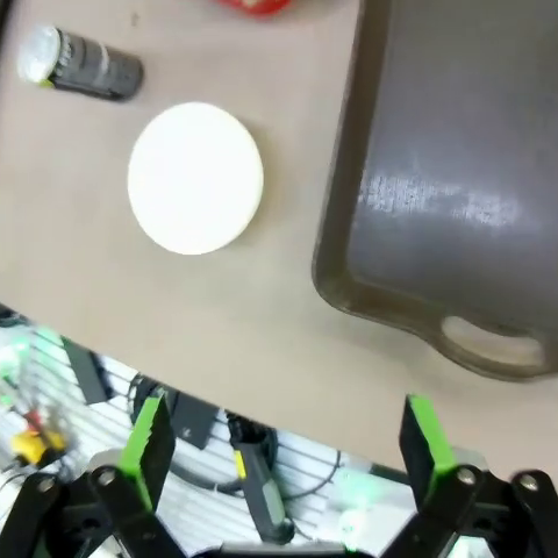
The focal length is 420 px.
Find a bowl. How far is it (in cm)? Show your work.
Pixel: (195, 177)
Edges: (195, 102), (195, 255)
Apparent size = 255 - 102 = 153 px
Actual size ≈ 11.4 cm
Depth = focal length × actual size / apparent size = 420 × 11.4 / 153 = 31.3 cm
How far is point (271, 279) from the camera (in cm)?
34.6
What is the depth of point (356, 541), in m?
0.464
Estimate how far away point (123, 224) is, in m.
0.391
